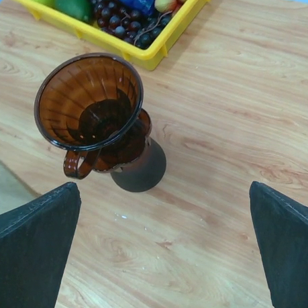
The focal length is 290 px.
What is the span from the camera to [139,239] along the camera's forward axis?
16.52 inches

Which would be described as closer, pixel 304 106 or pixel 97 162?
pixel 97 162

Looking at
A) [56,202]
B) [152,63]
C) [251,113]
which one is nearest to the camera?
[56,202]

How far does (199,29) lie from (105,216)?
0.38 m

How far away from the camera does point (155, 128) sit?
0.48 meters

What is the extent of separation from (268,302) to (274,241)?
12.15 inches

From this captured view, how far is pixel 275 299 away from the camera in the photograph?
112 mm

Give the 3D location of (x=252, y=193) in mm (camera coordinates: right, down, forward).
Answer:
(50, 19, 142)

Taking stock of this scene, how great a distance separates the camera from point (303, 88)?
46.0cm

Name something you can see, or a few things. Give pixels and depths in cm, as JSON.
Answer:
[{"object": "dripper", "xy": [90, 102], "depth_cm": 32.2}]

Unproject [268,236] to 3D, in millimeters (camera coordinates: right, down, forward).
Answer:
(48, 35, 119)

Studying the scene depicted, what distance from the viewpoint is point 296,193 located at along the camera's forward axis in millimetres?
402

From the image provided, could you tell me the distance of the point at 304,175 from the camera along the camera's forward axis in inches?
16.09

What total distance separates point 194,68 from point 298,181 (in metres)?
0.26

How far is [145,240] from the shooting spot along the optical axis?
417 millimetres

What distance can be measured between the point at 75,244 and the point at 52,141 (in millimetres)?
231

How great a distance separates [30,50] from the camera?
1.987 ft

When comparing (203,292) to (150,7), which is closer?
(203,292)
